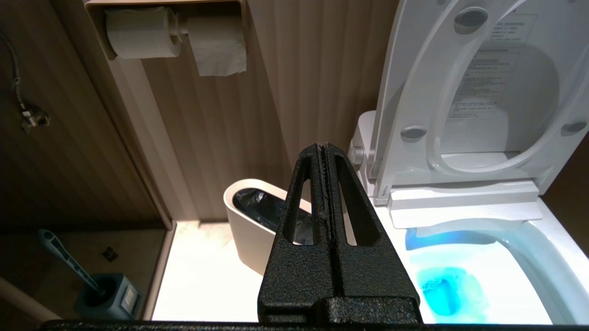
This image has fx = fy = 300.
### The spot at pixel (x=523, y=316) closer than the spot at pixel (x=464, y=257)? Answer yes or no.
yes

### I'm trying to figure out if the spot at pixel (x=460, y=172) or the waste bin at (x=243, y=220) is closer to the camera. Which?
The spot at pixel (x=460, y=172) is closest.

### Estimate the distance between the camera and the spot at pixel (x=362, y=132).
704 millimetres or so.

### If you stretched a string from the spot at pixel (x=118, y=113) straight to the spot at pixel (x=460, y=172), how long would it be?
It comes to 807 millimetres.

### How much distance separates the camera from the spot at pixel (x=36, y=288)?
The spot at pixel (x=36, y=288) sits about 956 millimetres away.

### Depth of the spot at pixel (x=118, y=113) from the viewer?
I'd estimate 763 millimetres.

### What's the depth of the spot at pixel (x=127, y=253) in this frame?
Looks like 1033 millimetres.

